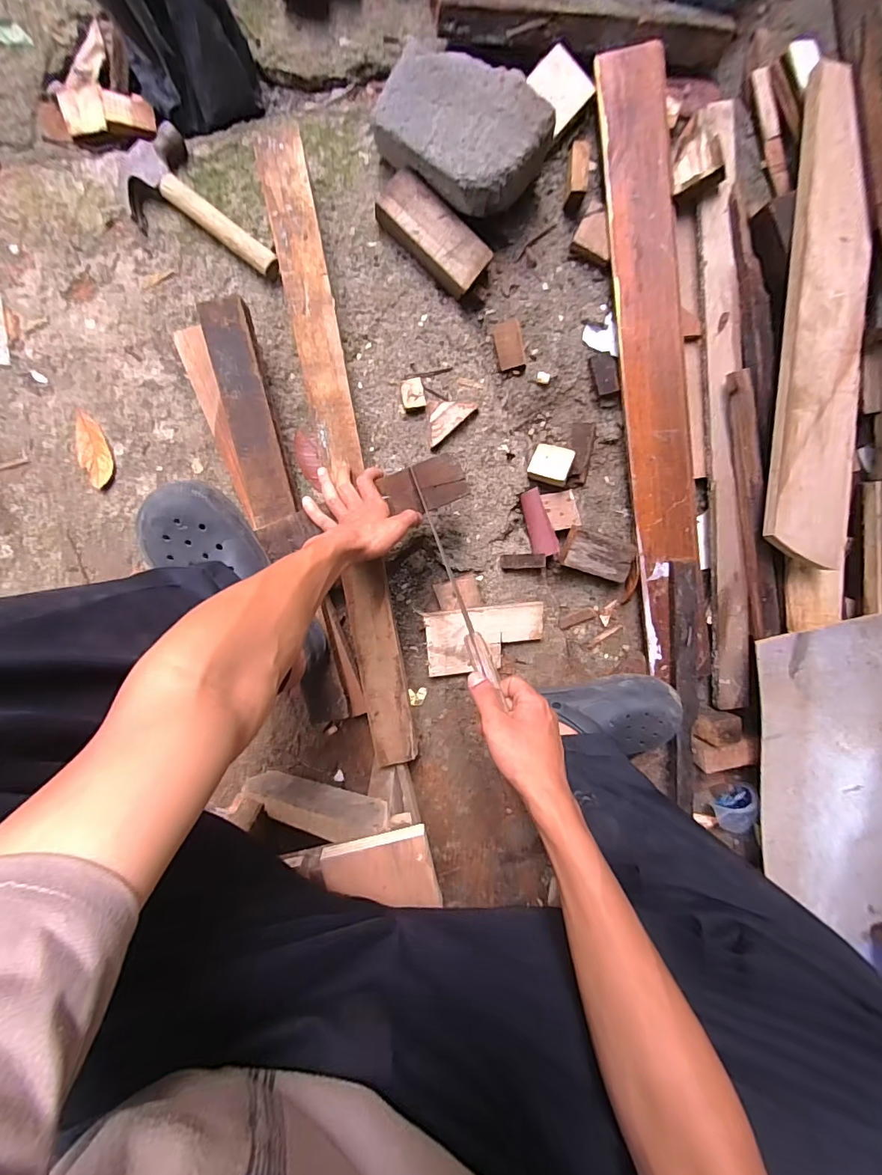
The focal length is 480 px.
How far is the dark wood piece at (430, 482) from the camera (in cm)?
58.1
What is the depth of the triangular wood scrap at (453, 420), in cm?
68.4
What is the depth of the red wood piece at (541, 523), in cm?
70.5
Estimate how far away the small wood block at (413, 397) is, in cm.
67.1
